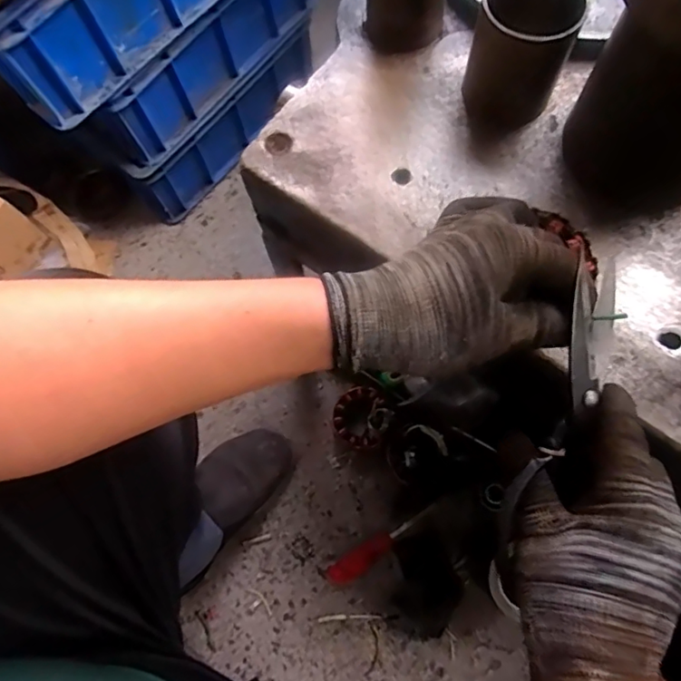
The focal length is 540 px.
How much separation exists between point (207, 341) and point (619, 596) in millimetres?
239

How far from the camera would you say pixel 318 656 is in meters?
0.730

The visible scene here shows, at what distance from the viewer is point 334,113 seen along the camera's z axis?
441 millimetres

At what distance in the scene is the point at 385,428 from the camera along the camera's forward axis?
77.4cm

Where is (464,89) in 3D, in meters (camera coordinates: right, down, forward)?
(0.100, -0.202, 0.433)

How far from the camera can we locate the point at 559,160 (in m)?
0.417

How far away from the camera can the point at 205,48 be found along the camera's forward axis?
0.754m

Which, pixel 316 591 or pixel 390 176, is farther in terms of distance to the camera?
pixel 316 591

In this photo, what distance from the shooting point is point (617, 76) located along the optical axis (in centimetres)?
35.4

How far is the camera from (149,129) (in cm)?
75.7

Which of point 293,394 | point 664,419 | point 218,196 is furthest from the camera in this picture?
point 218,196

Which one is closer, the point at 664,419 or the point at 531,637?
the point at 531,637

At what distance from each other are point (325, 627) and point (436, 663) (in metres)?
0.155

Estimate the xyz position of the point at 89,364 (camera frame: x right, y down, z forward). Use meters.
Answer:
(-0.121, 0.012, 0.263)

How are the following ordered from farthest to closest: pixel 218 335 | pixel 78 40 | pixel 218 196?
pixel 218 196, pixel 78 40, pixel 218 335

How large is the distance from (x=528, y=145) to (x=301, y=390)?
51.2 cm

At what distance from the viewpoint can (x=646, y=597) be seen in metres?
0.264

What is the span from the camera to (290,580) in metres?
0.755

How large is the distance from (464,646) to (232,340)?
25.21 inches

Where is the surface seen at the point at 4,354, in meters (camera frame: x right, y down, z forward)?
(-0.157, 0.006, 0.255)

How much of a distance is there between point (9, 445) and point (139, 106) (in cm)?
58.9

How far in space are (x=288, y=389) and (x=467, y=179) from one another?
49.7 centimetres

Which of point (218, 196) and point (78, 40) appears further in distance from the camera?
point (218, 196)
